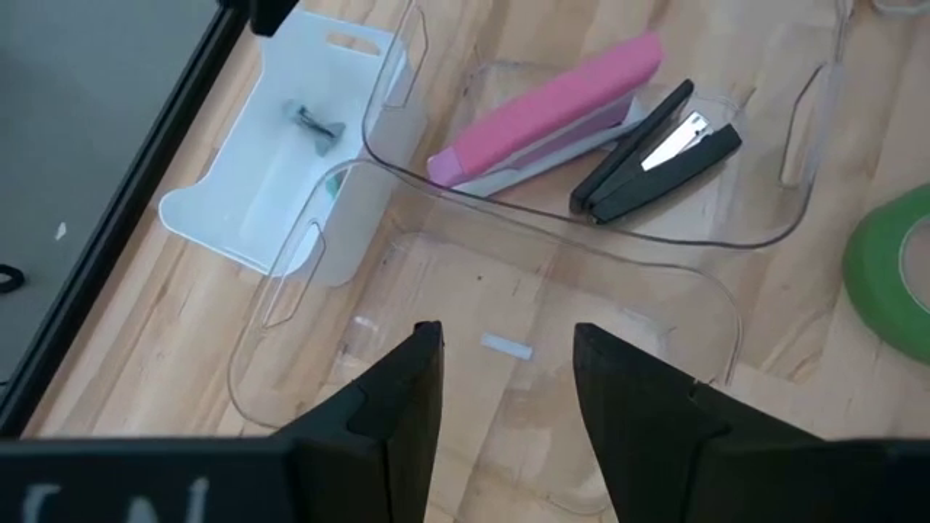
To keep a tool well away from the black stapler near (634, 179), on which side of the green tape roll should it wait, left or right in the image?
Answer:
Right
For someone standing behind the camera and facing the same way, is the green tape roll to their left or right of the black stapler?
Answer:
Right
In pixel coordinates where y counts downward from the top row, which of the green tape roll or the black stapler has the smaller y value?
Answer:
The black stapler
